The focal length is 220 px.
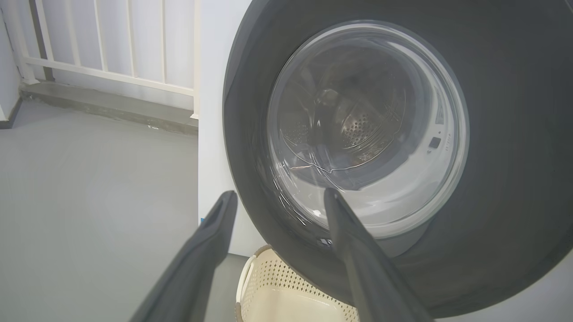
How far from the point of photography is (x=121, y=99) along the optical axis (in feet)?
3.92

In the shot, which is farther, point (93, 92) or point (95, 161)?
point (93, 92)

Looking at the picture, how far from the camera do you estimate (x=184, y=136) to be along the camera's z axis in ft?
3.81

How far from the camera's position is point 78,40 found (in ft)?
3.37

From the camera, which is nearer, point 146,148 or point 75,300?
point 75,300

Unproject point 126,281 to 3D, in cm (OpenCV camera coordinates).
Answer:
(-38.3, 30.0, 50.5)

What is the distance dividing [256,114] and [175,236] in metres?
0.48

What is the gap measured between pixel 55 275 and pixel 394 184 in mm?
822

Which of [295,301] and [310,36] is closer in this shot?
[310,36]

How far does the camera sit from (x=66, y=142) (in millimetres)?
935

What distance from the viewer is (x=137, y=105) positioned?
46.29 inches

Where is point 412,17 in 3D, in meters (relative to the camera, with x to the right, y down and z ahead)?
(0.193, -0.214, 0.324)

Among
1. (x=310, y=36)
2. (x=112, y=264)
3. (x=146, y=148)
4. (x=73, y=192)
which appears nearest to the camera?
(x=310, y=36)

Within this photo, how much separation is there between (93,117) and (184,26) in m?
0.75

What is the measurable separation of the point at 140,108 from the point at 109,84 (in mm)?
250

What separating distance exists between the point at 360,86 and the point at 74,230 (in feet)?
2.73

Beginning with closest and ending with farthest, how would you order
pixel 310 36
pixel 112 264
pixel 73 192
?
pixel 310 36 < pixel 112 264 < pixel 73 192

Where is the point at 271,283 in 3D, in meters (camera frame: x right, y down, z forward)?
(-0.038, 0.330, 0.558)

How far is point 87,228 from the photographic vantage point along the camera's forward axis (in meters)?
0.60

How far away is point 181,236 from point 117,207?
254 mm

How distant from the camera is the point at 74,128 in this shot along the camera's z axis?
1048mm

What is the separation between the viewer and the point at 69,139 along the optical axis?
0.96 meters

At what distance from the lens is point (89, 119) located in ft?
3.77
